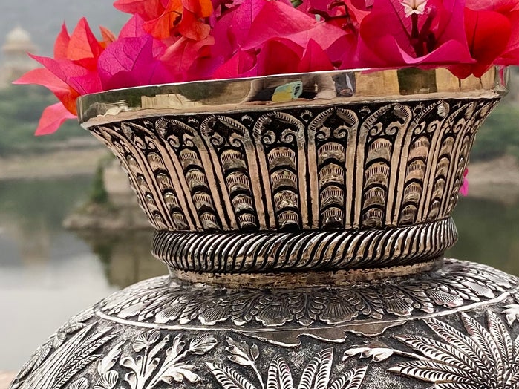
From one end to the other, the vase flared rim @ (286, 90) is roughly 156 mm.
